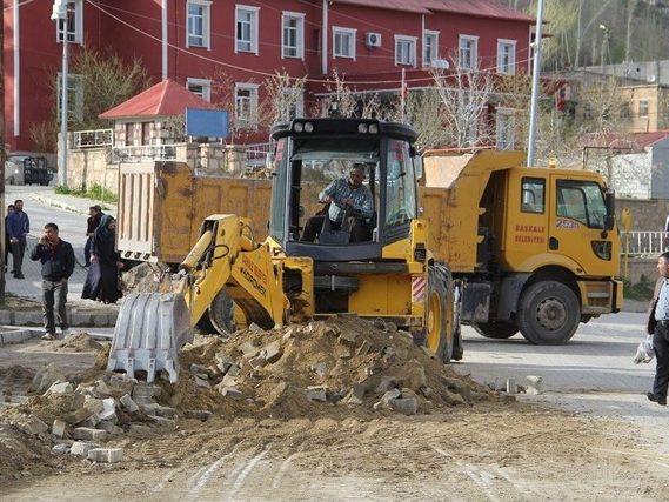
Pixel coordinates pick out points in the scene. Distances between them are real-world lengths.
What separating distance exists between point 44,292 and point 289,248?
556cm

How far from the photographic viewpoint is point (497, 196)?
24055mm

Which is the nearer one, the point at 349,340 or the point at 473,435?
the point at 473,435

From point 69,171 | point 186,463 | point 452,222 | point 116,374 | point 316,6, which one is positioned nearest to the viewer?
point 186,463

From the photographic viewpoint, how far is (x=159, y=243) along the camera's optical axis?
23.0 metres

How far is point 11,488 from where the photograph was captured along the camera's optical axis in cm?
980

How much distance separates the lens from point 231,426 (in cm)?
1274

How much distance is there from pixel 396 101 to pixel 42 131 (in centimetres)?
1483

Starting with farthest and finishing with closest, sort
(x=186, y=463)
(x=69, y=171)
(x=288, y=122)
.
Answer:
(x=69, y=171) > (x=288, y=122) > (x=186, y=463)

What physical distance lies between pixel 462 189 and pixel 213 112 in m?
25.5

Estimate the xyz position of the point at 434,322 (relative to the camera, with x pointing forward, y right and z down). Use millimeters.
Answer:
(18293, 1249, 896)

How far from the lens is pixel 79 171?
170 ft

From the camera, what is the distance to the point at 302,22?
67.9m

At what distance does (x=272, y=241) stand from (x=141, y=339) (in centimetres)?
432

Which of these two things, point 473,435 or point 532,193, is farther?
point 532,193

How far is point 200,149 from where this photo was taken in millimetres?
45543

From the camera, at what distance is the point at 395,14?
71.0m

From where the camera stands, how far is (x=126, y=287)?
25026mm

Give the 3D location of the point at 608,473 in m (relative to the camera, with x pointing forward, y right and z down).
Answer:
(11.07, 2.07, 1.68)

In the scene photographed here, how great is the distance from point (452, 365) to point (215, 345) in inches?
179

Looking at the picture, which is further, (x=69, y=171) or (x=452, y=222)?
(x=69, y=171)

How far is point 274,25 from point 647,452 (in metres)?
55.8

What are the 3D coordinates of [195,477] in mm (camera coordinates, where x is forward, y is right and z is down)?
(10323, -978, 1600)
